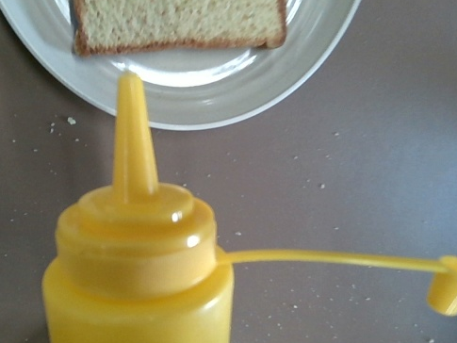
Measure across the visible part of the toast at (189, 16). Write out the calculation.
Real size ≈ 11.5 cm
Opposite edges: (72, 16), (285, 16)
Size in pixels = 285 - 72 = 213 px
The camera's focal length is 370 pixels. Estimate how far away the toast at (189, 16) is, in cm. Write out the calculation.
Depth = focal length × real size / size in pixels = 370 × 11.5 / 213 = 20.0 cm
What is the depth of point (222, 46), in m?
0.201
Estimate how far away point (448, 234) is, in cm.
31.8
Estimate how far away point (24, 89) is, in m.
0.208
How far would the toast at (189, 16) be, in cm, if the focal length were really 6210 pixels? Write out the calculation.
Depth = focal length × real size / size in pixels = 6210 × 11.5 / 213 = 335.3 cm
